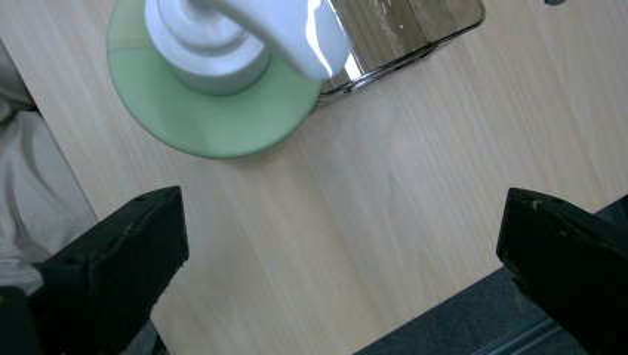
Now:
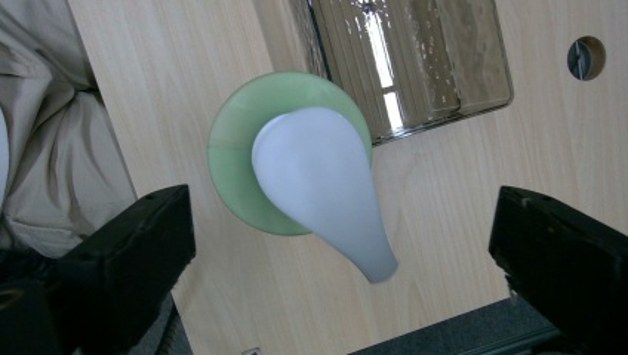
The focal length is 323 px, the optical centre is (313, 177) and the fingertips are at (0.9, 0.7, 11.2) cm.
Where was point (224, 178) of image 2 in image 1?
[131, 86]
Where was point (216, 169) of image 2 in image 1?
[123, 80]
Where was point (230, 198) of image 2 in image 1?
[149, 117]
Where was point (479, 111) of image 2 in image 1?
[448, 36]
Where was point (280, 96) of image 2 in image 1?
out of view
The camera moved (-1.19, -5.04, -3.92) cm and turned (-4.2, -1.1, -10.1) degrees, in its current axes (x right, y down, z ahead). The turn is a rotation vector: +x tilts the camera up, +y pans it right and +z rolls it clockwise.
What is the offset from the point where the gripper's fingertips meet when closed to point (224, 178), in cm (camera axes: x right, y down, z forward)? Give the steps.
Match in image 1: (131, 86)
Lens distortion: small
Without the rotation = (131, 86) rotated by (4.2, 1.1, 10.1) degrees = (155, 30)
Parallax in y = 30 - 178 = -148 px
Pixels from centre = 30 - 177 = -147 px
Depth = (focal length * move down - pixels from centre * move ahead) / parallax = (323 * (-5.04) - (-147) * (-3.92)) / (-148) = (-1627.92 - 576.24) / (-148) = -2204.16 / (-148) = 14.9 cm
Right of the camera = (x - centre x) * depth / focal length = (224 - 313) * 14.9 / 323 = -4.1 cm
Down from the camera = (y - centre y) * depth / focal length = (178 - 177) * 14.9 / 323 = 0.0 cm
From the fingertips = (right, down, depth) - fingertips = (-4.1, 0.0, 14.9) - (0.9, 0.7, 11.2) = (-5.0, -0.7, 3.7) cm
Between the fingers? no
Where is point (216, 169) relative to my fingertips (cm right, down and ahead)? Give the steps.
Match in image 1: (123, 80)
Lens distortion: small
Without the rotation = (123, 80) rotated by (4.2, 1.1, 10.1) degrees = (148, 23)
Parallax in y = 23 - 169 = -146 px
Pixels from centre = 23 - 177 = -154 px
Depth = (focal length * move down - pixels from centre * move ahead) / parallax = (323 * (-5.04) - (-154) * (-3.92)) / (-146) = (-1627.92 - 603.68) / (-146) = -2231.6 / (-146) = 15.3 cm
Right of the camera = (x - centre x) * depth / focal length = (216 - 313) * 15.3 / 323 = -4.6 cm
Down from the camera = (y - centre y) * depth / focal length = (169 - 177) * 15.3 / 323 = -0.4 cm
From the fingertips = (right, down, depth) - fingertips = (-4.6, -0.4, 15.3) - (0.9, 0.7, 11.2) = (-5.5, -1.1, 4.1) cm
Between the fingers? no
